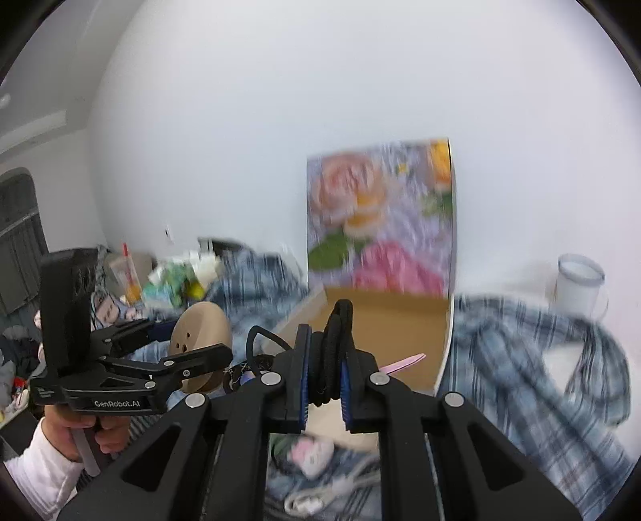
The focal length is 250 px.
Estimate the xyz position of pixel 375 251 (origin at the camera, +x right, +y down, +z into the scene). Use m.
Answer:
(0.102, -0.029, 0.443)

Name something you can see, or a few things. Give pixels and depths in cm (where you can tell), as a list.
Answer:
- white cable (333, 488)
- box (401, 333): 35.6 cm
- white mug (579, 284)
- small pink-and-white plush (312, 453): 19.5 cm
- floral bag (380, 217): 42.5 cm

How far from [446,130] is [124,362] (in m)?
0.541

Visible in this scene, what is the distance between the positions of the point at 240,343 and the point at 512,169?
1.955 ft

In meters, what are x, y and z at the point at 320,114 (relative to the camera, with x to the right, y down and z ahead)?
(0.001, -0.331, 0.458)

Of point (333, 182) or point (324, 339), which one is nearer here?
point (324, 339)

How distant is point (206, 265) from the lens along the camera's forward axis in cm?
60.9

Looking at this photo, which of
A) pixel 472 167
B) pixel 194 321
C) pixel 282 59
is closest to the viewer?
pixel 194 321

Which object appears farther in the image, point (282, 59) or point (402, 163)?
point (282, 59)

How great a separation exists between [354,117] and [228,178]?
1.376 ft

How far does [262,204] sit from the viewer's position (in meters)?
0.644

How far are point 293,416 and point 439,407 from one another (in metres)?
0.045

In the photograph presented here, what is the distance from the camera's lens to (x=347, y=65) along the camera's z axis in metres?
0.377

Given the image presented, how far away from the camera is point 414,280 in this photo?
40.7 cm

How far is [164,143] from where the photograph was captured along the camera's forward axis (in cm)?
75.9

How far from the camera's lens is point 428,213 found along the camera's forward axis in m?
0.374

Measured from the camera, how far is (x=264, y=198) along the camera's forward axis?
24.93 inches

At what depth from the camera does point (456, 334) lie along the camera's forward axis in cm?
32.2
